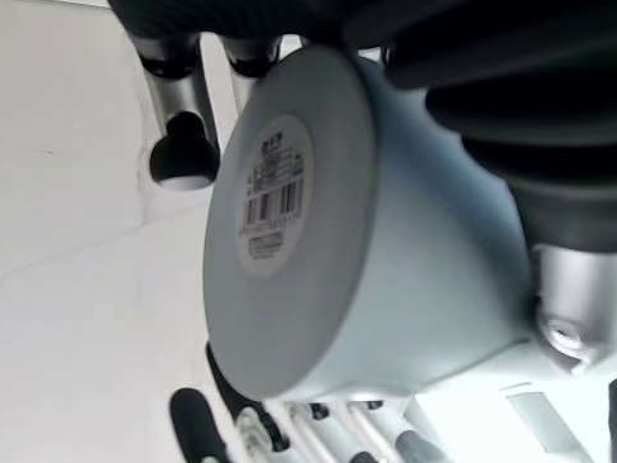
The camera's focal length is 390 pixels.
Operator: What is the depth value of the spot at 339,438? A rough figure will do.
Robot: Somewhere near 14 centimeters.
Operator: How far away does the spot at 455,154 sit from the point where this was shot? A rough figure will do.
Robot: Approximately 8 centimeters.
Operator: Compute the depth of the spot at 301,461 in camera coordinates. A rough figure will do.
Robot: That's 14 centimeters.
